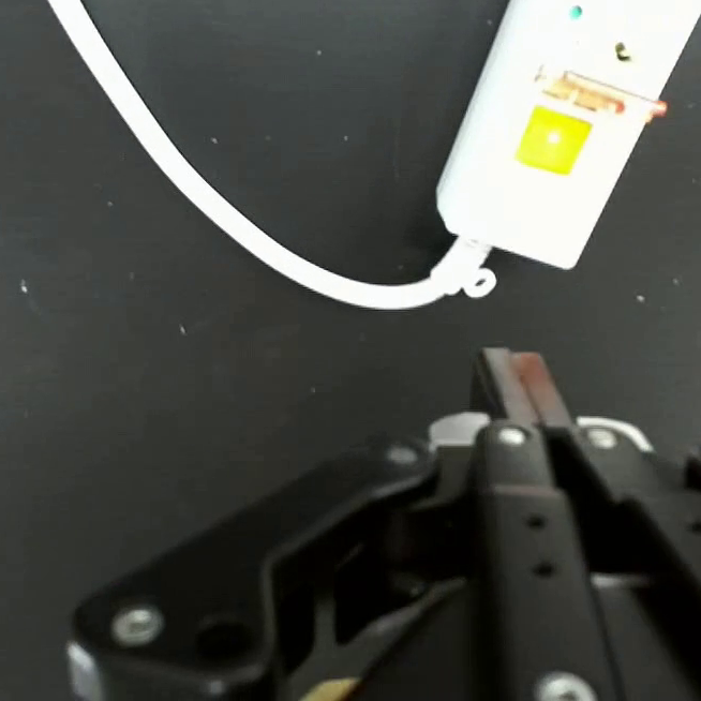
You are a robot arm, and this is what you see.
* **the lit yellow switch breadth:** 20 mm
* **Euclidean the lit yellow switch at pixel (554, 142)–the white bar at pixel (523, 203):** 23 mm
